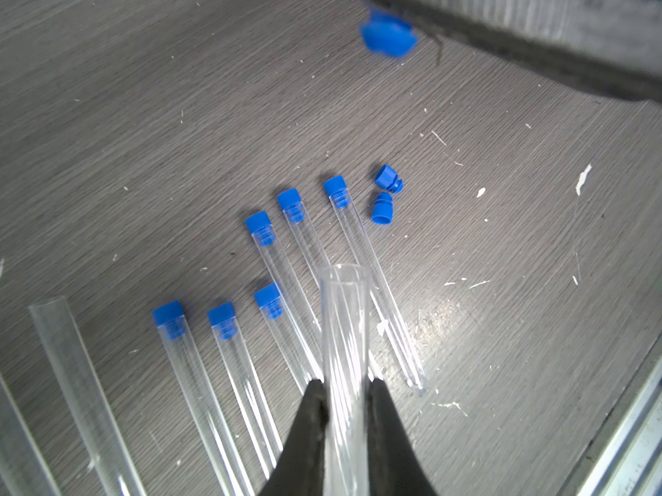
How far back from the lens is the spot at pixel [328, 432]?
roughly 0.087 meters
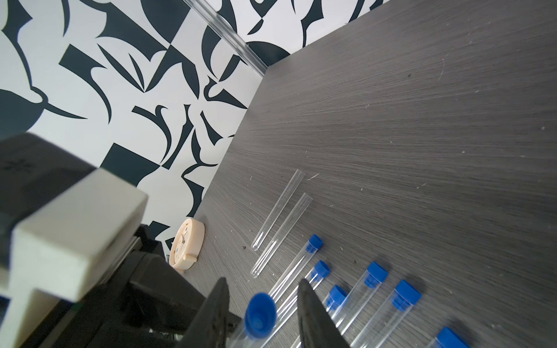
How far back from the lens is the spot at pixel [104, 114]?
roughly 0.546 meters
